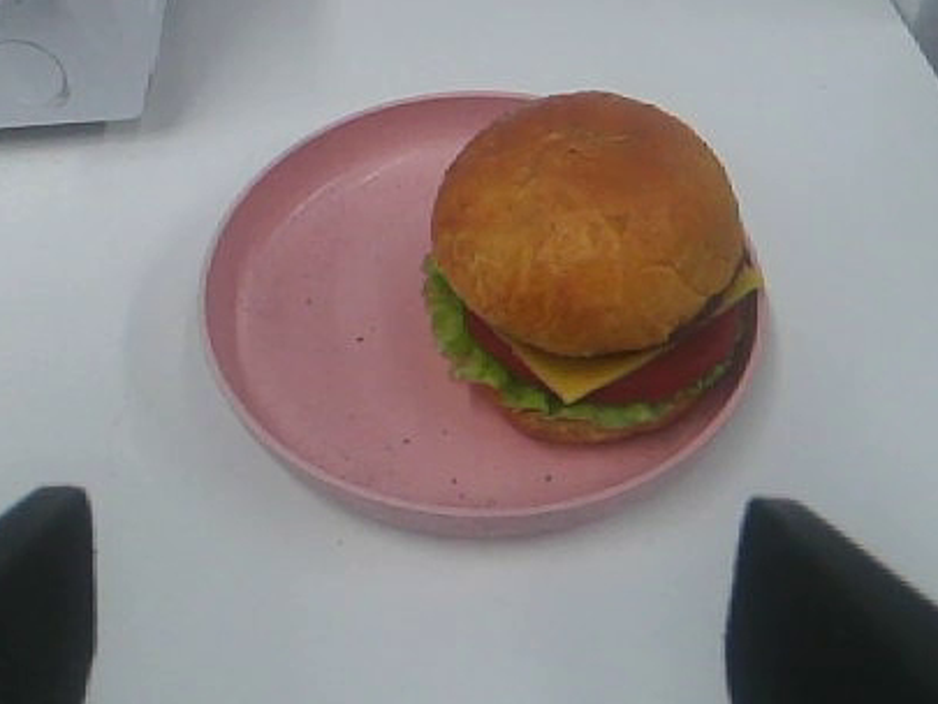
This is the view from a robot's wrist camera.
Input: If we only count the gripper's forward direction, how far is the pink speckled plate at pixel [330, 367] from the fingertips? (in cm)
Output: 28.8 centimetres
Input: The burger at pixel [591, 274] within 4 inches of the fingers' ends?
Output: no
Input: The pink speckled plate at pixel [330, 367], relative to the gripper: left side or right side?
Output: left
